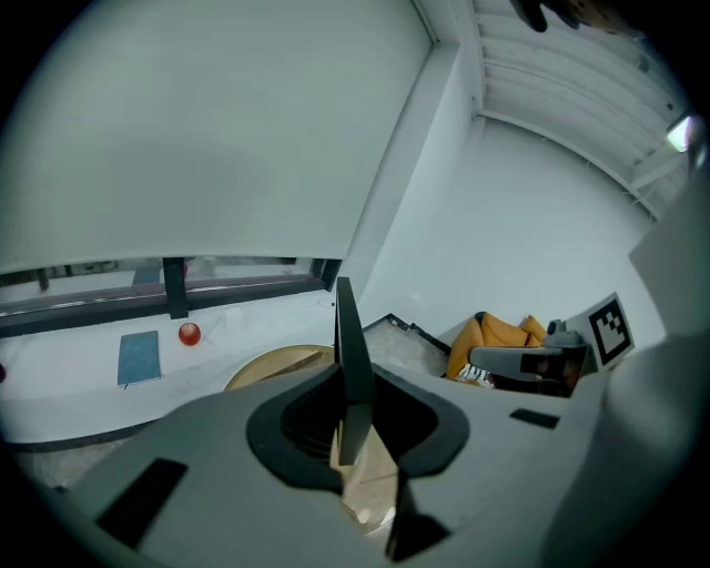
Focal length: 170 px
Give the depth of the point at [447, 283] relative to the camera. ~167.2 centimeters
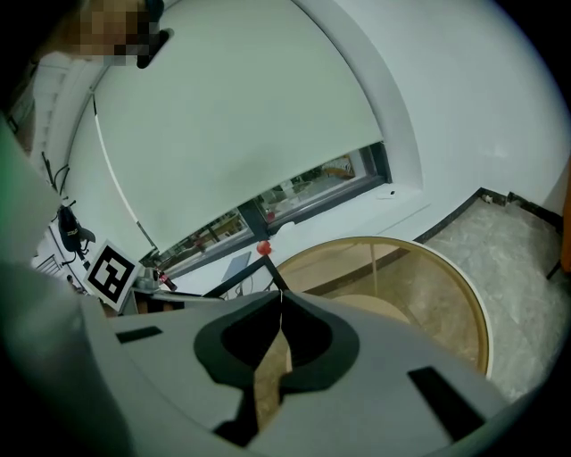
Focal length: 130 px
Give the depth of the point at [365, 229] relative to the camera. ~56.6 centimeters
